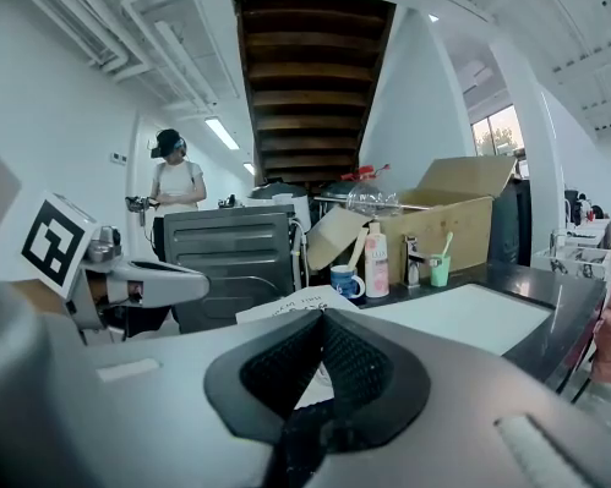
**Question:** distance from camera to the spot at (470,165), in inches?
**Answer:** About 26.2 in

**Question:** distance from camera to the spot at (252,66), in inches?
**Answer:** About 46.4 in

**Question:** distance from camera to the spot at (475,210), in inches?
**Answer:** About 20.2 in

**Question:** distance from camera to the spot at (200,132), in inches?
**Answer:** About 106.4 in

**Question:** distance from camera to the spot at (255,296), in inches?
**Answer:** About 27.2 in

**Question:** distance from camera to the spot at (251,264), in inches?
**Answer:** About 26.6 in

